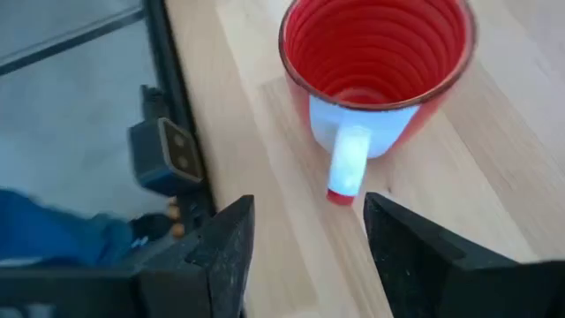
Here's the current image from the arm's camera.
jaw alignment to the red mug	0.050 m right and 0.055 m up
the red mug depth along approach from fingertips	0.103 m
